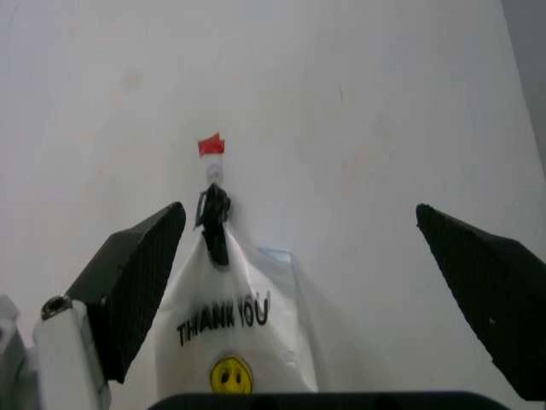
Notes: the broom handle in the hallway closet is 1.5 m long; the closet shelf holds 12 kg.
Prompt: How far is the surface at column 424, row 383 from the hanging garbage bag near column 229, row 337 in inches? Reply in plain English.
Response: A string stretched from the surface at column 424, row 383 to the hanging garbage bag near column 229, row 337 would measure 12.5 in.

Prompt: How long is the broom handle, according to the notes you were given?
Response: 1.5 m

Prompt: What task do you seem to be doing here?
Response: Probably reaching for a plastic bag

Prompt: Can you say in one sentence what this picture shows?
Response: A white plastic bag printed with THANK YOU and a yellow smiley face is seen between my black gripper fingers, against a plain white surface.

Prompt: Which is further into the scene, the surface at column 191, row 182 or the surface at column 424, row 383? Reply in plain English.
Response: Measured from the camera, the farther of the surface at column 191, row 182 and the surface at column 424, row 383 is the surface at column 191, row 182.

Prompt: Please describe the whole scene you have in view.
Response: A white plastic bag with black THANK YOU lettering and a yellow smiley face is against a mostly bare white surface. Its gathered top has something black around it, with a small red piece above. My dark gripper fingers come in from the left and right edges, and a grey area shows at the upper right.

